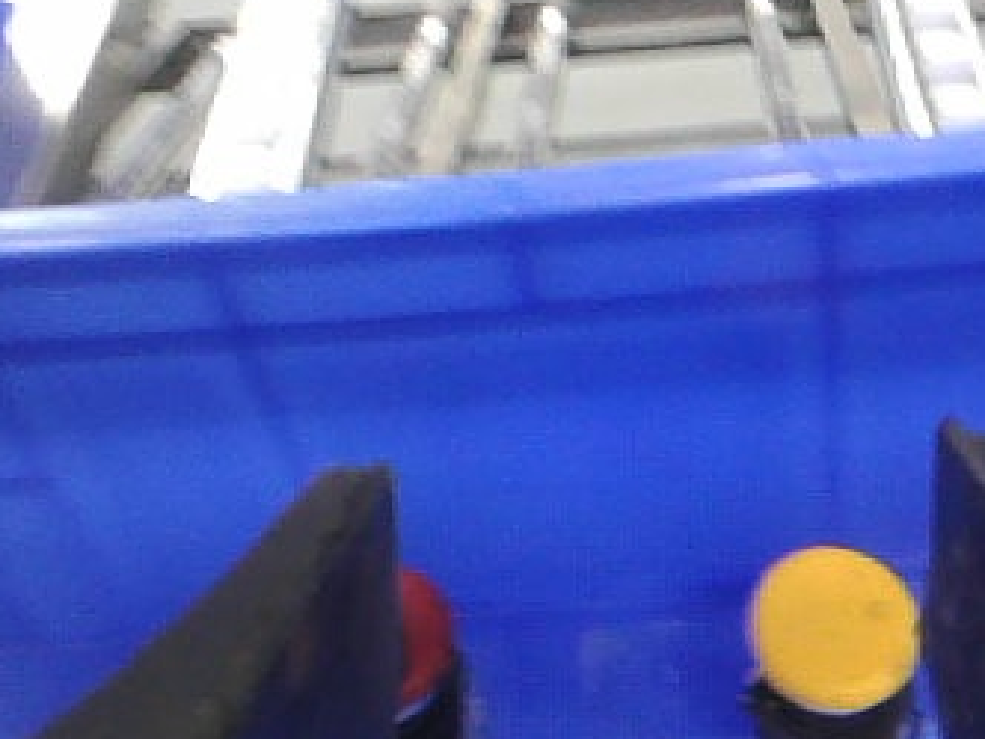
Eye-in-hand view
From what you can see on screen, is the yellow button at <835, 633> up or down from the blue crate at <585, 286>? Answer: down
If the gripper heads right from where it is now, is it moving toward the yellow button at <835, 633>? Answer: yep
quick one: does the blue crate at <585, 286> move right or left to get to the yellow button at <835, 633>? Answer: right
